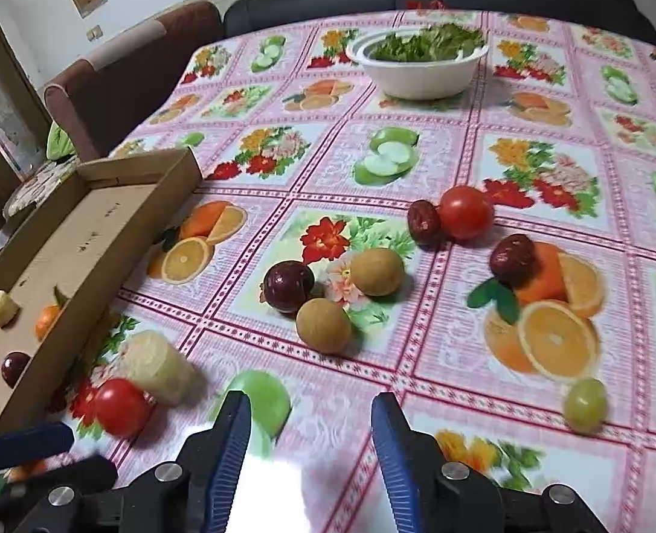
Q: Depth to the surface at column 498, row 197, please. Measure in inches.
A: 9.2 in
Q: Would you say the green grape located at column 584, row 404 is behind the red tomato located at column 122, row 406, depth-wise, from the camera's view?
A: Nope
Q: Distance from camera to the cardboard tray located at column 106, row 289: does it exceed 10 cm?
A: Yep
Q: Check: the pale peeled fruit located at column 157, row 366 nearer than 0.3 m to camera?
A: Yep
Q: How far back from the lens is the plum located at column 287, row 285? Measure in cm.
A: 19.4 cm
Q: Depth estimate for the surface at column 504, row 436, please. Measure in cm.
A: 13.3 cm
